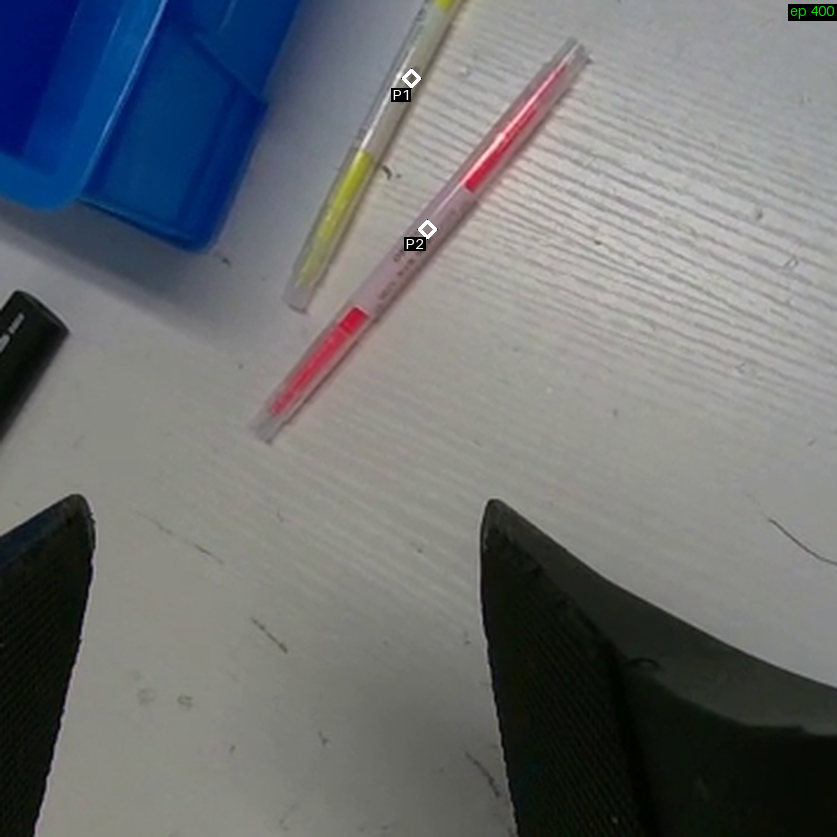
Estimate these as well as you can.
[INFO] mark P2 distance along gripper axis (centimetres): 13.7
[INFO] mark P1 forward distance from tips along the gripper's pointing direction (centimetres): 17.8
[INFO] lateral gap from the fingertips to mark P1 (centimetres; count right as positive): 3.3
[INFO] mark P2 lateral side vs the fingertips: right
